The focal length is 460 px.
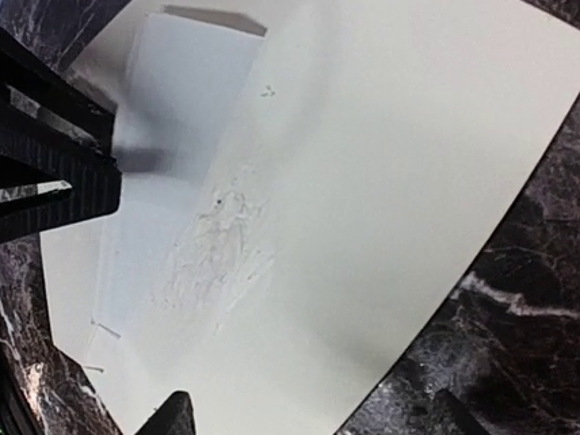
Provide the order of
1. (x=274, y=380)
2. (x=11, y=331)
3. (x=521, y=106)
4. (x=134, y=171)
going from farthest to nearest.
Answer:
1. (x=11, y=331)
2. (x=134, y=171)
3. (x=274, y=380)
4. (x=521, y=106)

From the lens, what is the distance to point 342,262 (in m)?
0.128

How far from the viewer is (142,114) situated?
5.99 inches

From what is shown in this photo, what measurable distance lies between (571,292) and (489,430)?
4.0 centimetres

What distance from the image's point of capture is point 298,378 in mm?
135

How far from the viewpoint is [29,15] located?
1.029ft

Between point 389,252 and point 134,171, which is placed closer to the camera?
point 389,252

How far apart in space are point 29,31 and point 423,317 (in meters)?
0.351

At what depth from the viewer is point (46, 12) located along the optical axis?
0.287m

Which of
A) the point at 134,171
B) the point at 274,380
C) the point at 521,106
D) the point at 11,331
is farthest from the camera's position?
the point at 11,331

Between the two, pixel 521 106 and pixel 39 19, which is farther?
pixel 39 19

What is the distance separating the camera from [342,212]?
12.8 cm

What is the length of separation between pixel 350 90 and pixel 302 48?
0.077 feet

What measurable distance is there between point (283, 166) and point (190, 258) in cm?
5.0

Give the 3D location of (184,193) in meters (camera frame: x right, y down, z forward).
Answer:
(-0.037, -0.008, 0.161)

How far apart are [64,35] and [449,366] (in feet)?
0.929

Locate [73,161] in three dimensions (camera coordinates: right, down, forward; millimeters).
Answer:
(-64, -15, 127)

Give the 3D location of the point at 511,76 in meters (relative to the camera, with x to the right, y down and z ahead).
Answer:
(0.054, -0.034, 0.101)

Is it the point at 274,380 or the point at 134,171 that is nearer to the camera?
the point at 274,380

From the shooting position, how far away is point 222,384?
0.503 feet

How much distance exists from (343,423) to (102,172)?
10.3cm

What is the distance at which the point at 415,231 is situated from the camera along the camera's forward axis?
0.116 m

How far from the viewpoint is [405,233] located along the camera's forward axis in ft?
0.384
